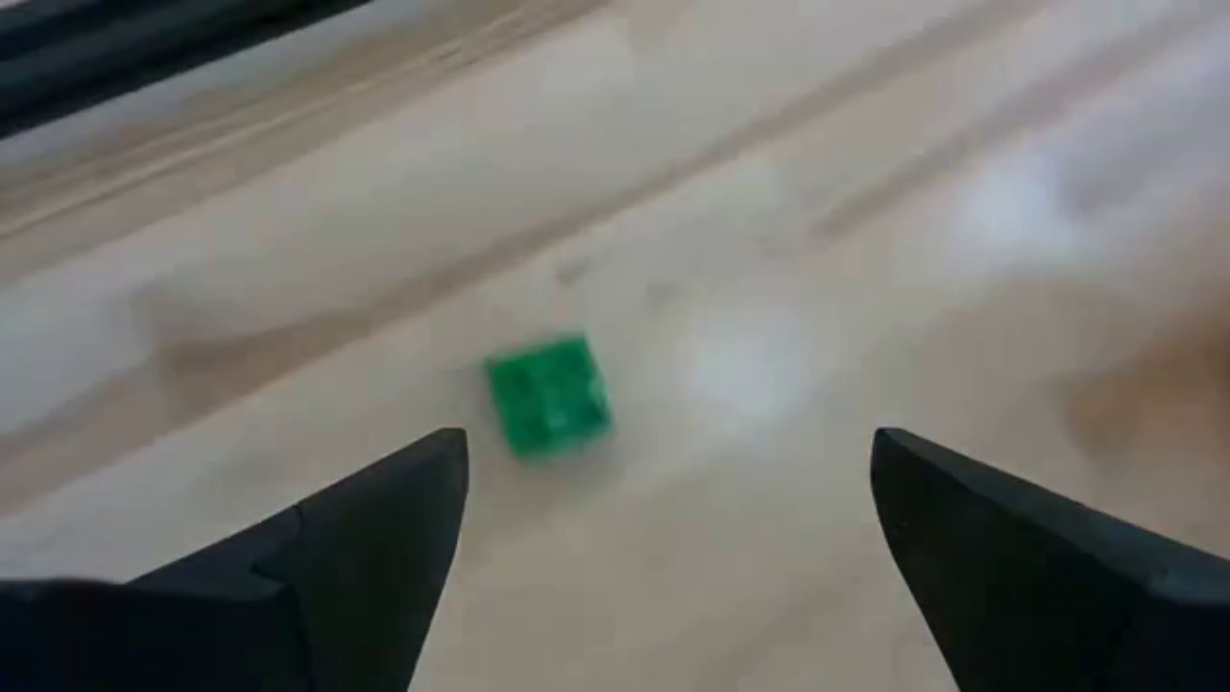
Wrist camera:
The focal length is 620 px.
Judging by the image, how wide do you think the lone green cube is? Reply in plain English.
The lone green cube is roughly 1.4 inches across.

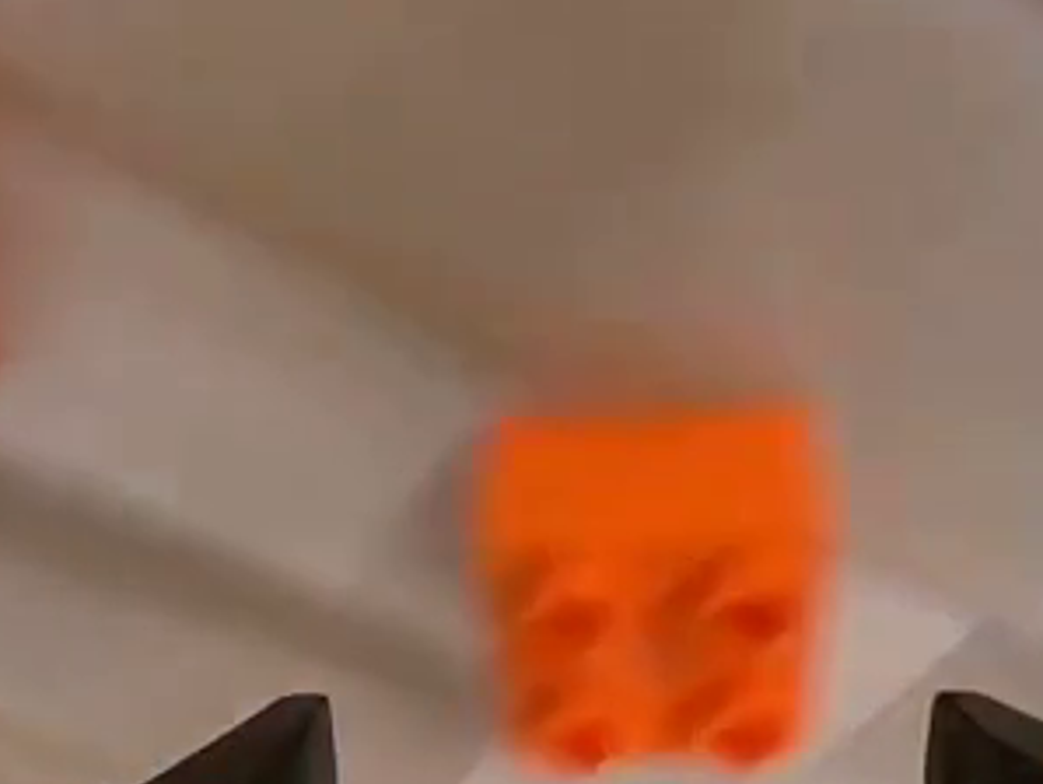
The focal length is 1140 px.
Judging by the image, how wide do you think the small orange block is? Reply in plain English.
The small orange block is roughly 1.3 inches across.

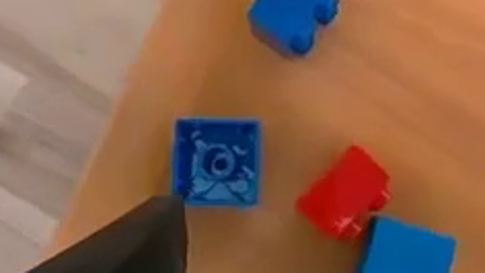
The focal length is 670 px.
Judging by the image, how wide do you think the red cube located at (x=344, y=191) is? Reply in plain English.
The red cube located at (x=344, y=191) is roughly 0.9 inches across.

